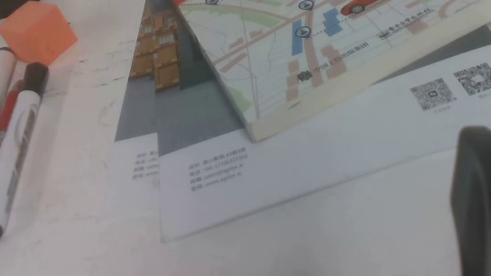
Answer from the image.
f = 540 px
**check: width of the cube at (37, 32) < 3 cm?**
No

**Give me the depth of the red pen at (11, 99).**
I'd estimate 39.8 cm.

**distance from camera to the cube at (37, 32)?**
I'd estimate 42.5 cm.

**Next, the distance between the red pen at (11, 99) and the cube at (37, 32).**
About 5.7 cm.

